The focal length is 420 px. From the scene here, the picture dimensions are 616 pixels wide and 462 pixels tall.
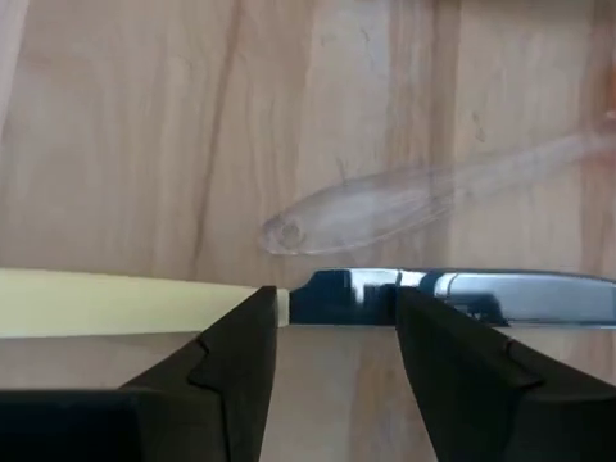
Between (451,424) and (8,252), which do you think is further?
(8,252)

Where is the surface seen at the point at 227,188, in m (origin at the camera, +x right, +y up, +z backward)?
(-0.023, 0.012, -0.116)

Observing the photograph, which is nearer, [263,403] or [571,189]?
[263,403]

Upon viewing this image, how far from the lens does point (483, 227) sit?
117 mm

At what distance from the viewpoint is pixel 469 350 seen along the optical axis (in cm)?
7.0

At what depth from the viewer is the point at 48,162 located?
116 mm

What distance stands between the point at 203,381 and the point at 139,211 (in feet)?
0.230

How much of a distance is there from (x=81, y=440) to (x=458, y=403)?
6.2 centimetres

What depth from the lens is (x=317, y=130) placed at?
11.7cm

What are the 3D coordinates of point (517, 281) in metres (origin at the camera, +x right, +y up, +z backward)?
(0.055, -0.013, -0.110)

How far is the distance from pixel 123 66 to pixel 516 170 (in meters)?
0.115

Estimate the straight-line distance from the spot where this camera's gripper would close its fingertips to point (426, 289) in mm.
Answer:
24

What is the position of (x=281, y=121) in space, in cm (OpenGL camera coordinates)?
(-0.8, 3.1, -11.8)

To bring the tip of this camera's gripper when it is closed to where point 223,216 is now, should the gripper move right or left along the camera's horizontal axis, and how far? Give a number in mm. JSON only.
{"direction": "left", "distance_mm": 31}

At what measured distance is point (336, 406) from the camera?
0.360 feet

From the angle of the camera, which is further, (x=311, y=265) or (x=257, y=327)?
(x=311, y=265)

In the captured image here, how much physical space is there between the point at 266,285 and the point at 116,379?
4.8 cm

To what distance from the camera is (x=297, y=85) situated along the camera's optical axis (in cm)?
11.8

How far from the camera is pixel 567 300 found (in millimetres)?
109

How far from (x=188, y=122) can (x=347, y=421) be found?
0.093 meters

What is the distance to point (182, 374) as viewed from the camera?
0.199 ft

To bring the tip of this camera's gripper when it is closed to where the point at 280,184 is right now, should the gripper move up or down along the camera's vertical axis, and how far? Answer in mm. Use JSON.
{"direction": "up", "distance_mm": 32}

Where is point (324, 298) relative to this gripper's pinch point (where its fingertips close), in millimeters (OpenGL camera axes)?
(-3, 1, -1)

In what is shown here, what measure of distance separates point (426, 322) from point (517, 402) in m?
0.030

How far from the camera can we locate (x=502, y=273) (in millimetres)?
110
